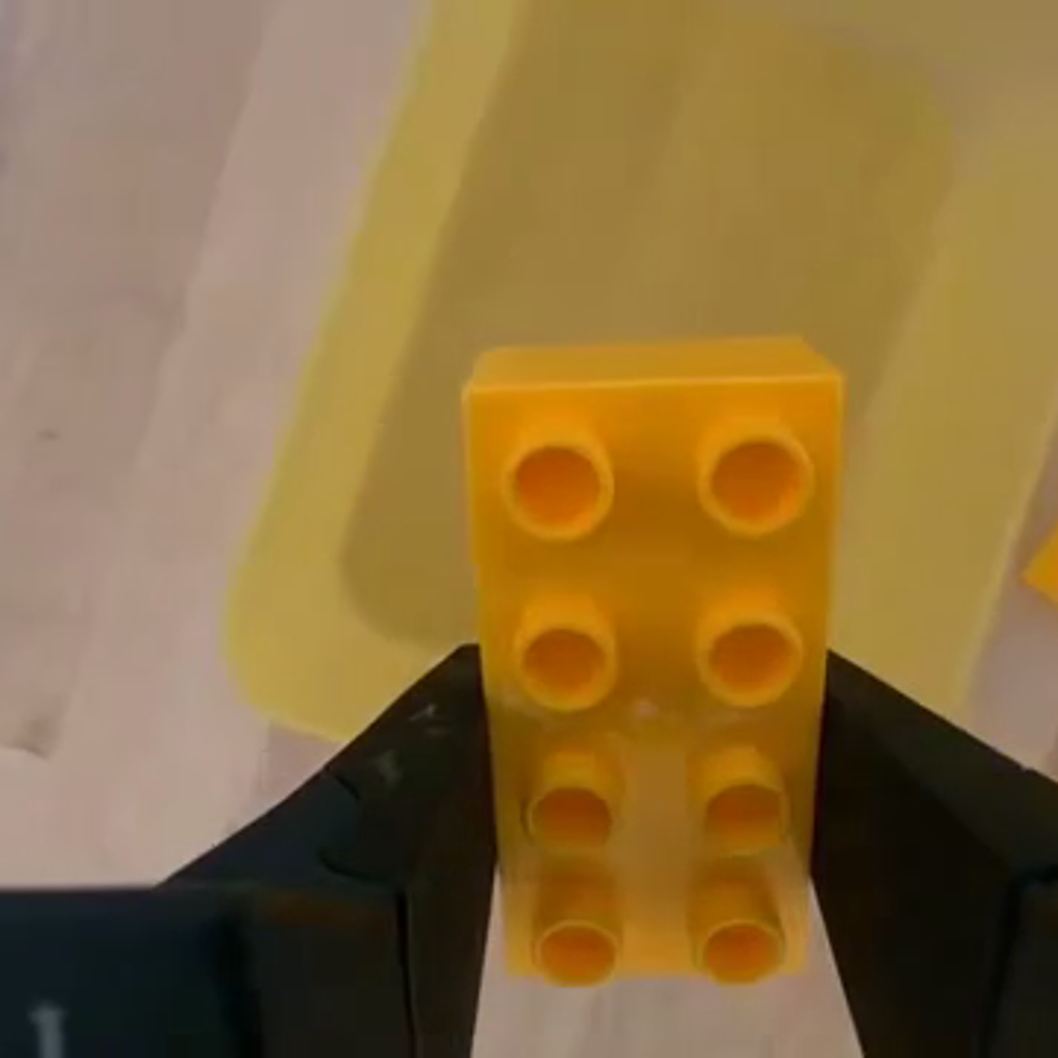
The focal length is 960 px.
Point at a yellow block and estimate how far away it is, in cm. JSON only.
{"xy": [650, 451], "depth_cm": 7.5}
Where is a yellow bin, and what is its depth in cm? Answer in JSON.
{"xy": [833, 171], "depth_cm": 22.0}
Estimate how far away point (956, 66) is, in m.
0.217
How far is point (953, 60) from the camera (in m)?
0.216
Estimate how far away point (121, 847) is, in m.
0.220
